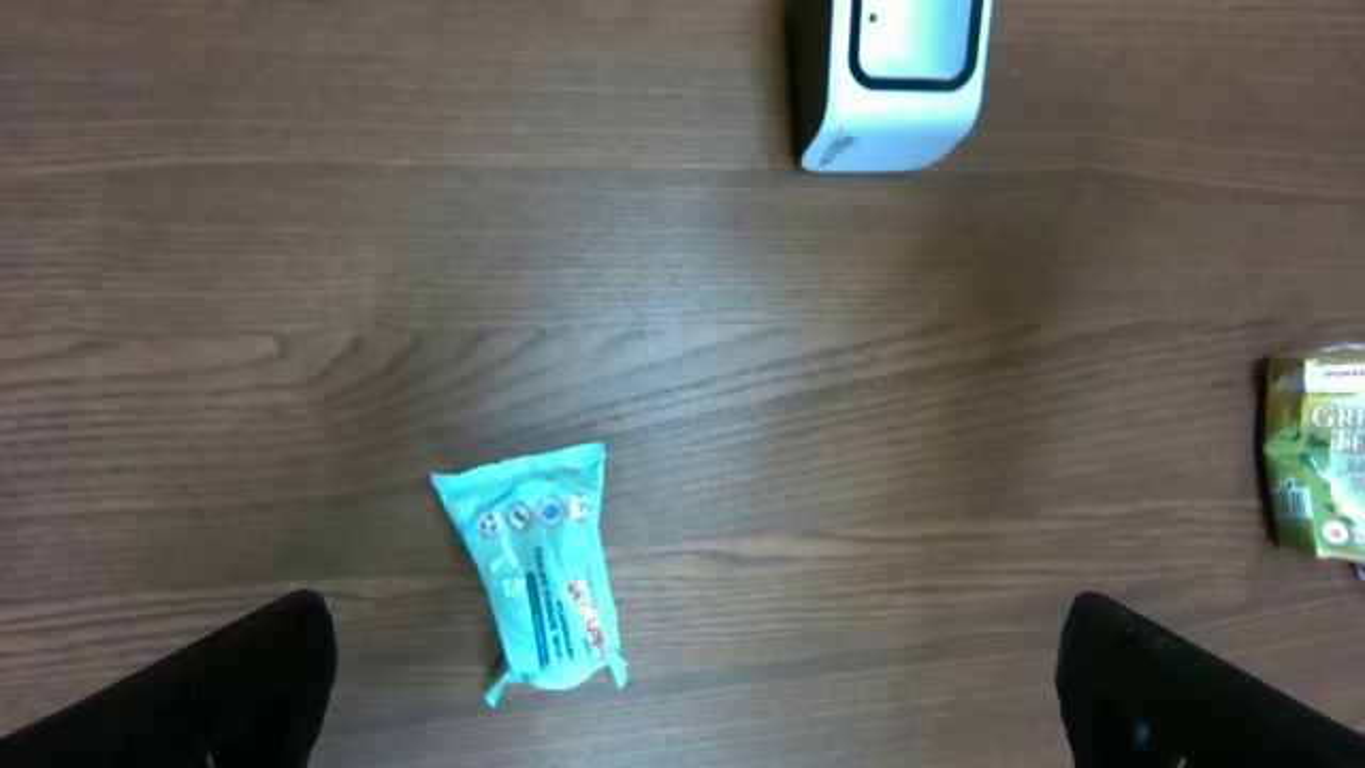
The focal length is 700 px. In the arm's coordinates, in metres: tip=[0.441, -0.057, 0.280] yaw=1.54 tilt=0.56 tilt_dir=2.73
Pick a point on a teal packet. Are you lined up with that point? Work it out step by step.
Teal packet: at (523, 502)
Going straight down, the gripper lands at: (565, 481)
Error right in the image ≈ -0.021 m
Error up in the image ≈ -0.011 m
Image right, in the arm's axes = (cos(yaw), sin(yaw)) = (cos(1.54), sin(1.54)) = (0.031, 1.000)
Image up, in the arm's axes = (-sin(yaw), cos(yaw)) = (-1.000, 0.031)
Move = error right × image right + error up × image up = -0.021 × (0.031, 1.000) + (-0.011) × (-1.000, 0.031) = (0.010, -0.021) m
New position = tip + move = (0.441, -0.057) + (0.010, -0.021) = (0.451, -0.078) m
Length of the move = √(0.010² + (-0.021)²) = 0.023 m
Lined up (within 0.02 m)? 0.023 ≥ 0.02, so no
